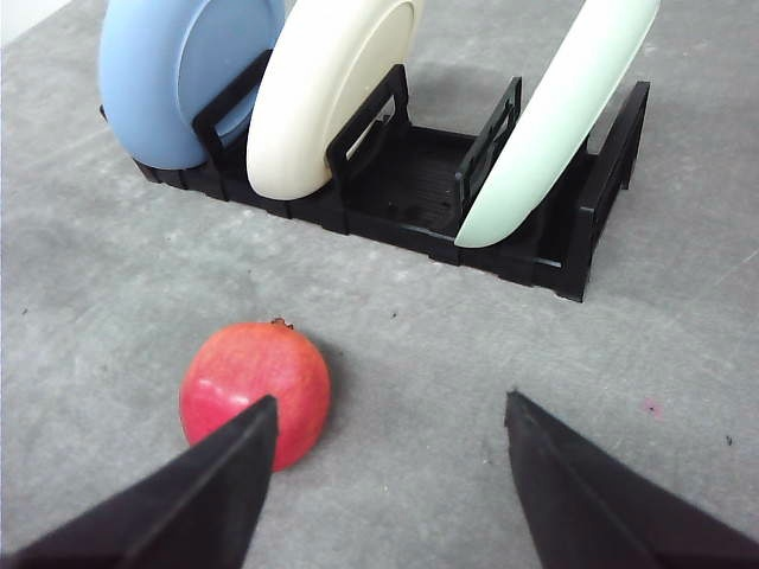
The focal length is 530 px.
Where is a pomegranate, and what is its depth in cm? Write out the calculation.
Location: (252, 360)
Opposite edges: (190, 366), (326, 410)
Apparent span = √((326 - 190)² + (410 - 366)²) = 143 px
Physical span ≈ 7.3 cm
Distance = focal length · physical span / apparent span = 530 · 7.3 / 143 = 27.1 cm
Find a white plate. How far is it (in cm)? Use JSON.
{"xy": [586, 71], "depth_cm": 21.5}
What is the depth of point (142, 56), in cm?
34.6
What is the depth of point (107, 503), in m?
0.08
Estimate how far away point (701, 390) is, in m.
0.28
